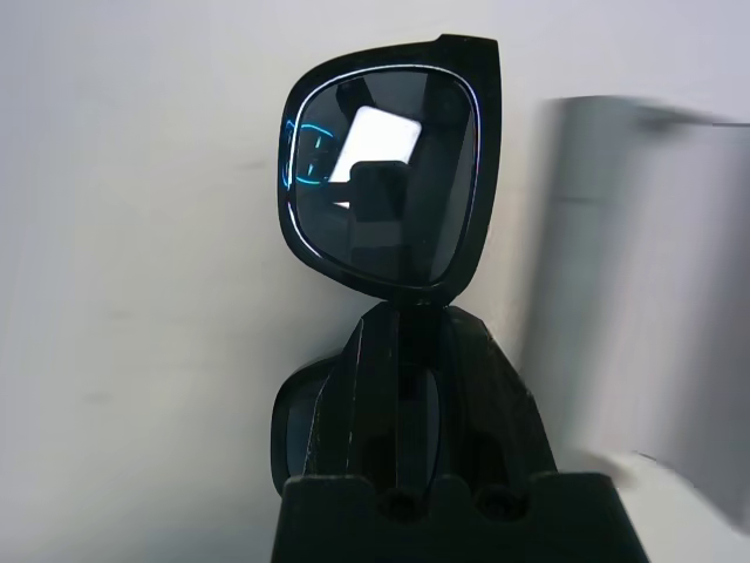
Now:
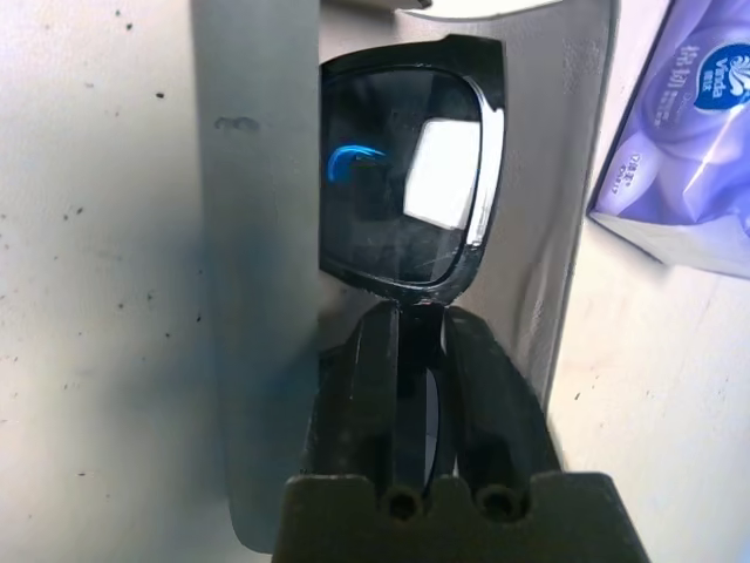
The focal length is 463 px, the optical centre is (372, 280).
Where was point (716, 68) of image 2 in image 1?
out of view
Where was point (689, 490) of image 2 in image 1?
out of view
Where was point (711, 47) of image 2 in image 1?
out of view
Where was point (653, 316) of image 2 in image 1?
out of view
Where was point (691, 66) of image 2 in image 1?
out of view
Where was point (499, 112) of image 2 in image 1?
moved
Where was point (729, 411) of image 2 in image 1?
out of view
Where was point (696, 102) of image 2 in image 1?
out of view
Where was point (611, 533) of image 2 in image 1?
on the gripper
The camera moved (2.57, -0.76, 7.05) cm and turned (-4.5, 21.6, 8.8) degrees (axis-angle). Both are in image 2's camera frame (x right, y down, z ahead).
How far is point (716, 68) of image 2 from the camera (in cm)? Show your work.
In image 1: out of view, so can't triangulate
Depth by eye ≈ 17.9 cm
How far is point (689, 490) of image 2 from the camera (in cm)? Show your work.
In image 1: out of view, so can't triangulate
Depth by eye ≈ 48.3 cm
